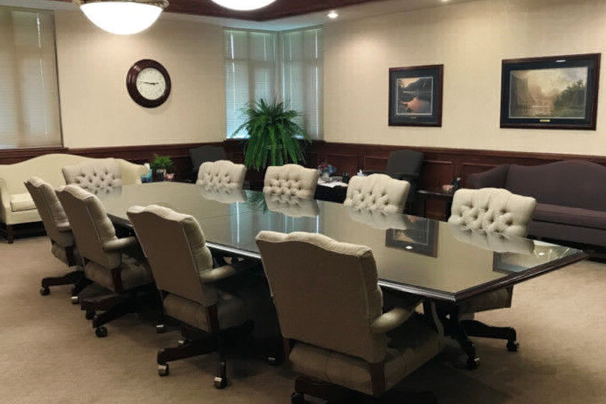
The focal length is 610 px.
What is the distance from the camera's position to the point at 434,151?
7439 millimetres

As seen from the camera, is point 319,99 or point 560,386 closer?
point 560,386

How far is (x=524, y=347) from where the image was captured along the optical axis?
3631 millimetres

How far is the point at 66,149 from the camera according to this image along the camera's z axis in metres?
7.64

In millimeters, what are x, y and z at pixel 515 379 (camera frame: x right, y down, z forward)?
(1120, 935, 3208)

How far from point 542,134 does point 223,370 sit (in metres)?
4.68

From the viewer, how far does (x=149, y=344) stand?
3764mm

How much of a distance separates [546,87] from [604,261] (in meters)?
1.90

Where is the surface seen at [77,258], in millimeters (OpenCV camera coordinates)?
(-1593, 399, 4340)

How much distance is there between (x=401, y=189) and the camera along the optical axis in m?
4.33

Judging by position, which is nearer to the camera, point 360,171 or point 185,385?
point 185,385

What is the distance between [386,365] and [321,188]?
5.32 m

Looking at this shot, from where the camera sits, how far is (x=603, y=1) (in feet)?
19.1

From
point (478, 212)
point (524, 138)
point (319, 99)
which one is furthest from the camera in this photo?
point (319, 99)

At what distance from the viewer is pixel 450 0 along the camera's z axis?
22.3 feet

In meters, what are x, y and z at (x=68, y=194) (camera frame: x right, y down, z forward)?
(-1.46, -0.05, 3.82)

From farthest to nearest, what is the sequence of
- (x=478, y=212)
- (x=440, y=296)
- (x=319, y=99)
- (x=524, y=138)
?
(x=319, y=99)
(x=524, y=138)
(x=478, y=212)
(x=440, y=296)

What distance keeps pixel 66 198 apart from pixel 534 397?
295 cm

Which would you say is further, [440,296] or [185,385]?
[185,385]

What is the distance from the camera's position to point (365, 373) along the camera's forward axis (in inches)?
94.8

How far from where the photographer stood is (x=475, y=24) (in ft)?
22.6

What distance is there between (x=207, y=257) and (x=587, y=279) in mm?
3521

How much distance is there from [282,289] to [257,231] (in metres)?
1.01
